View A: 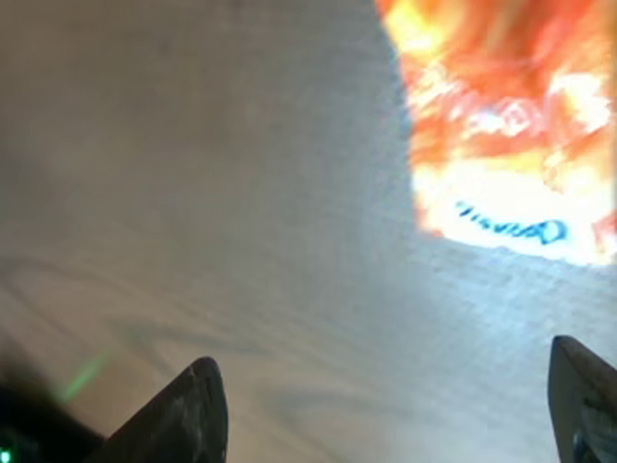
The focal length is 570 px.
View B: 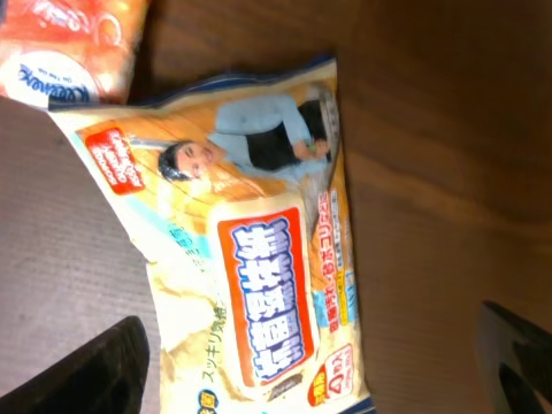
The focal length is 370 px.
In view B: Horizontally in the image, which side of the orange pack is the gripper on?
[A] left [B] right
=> B
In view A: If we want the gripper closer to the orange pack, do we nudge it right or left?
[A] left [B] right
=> B
